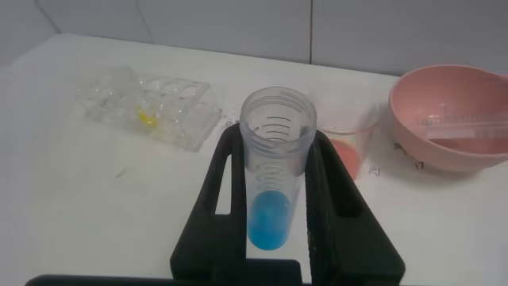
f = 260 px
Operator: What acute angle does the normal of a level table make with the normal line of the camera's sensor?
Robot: 40 degrees
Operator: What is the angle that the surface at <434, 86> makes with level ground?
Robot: 73 degrees
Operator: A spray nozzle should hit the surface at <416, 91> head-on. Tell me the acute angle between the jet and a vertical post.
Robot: 73 degrees
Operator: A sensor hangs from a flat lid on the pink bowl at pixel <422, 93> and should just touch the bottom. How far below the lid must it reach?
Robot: 6.7 cm
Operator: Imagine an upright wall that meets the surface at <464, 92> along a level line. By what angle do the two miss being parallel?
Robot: 22 degrees
